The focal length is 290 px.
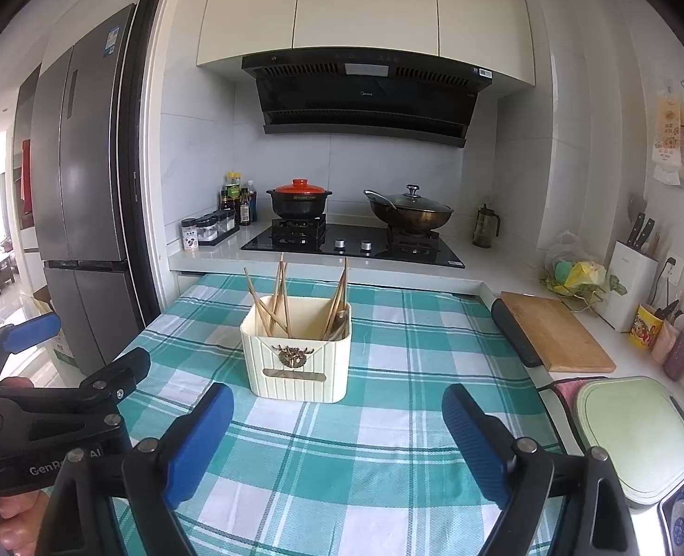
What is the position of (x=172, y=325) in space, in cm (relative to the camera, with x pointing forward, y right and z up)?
(58.8, -40.3, -10.6)

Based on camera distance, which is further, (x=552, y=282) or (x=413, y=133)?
(x=413, y=133)

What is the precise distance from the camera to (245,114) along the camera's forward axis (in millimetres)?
1179

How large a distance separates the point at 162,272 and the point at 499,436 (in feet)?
3.279

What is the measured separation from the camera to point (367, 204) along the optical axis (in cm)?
131.4

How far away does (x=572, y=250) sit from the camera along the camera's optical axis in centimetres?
70.8

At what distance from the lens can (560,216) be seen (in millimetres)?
761

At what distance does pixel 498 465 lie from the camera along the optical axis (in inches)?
2.58

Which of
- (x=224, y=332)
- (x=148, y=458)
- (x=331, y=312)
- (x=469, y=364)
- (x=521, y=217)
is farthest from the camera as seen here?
(x=521, y=217)

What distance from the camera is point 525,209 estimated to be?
0.895 metres

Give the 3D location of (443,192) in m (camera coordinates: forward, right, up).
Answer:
(1.252, 0.476, 0.407)

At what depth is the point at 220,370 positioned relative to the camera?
1.552 feet

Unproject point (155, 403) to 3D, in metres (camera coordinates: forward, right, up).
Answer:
(0.373, -0.315, -0.203)

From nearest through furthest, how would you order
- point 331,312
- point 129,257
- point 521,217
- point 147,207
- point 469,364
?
point 331,312 < point 469,364 < point 147,207 < point 129,257 < point 521,217

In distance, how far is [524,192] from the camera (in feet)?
2.937

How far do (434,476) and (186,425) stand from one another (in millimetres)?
353

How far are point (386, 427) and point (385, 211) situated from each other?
2.418ft

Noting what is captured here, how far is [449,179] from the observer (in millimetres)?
1227

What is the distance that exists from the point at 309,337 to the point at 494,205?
3.636 ft

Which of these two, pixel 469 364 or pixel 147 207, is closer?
pixel 469 364

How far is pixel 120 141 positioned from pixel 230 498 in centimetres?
98.2

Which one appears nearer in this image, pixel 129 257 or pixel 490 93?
pixel 129 257

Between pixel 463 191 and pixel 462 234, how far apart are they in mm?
214
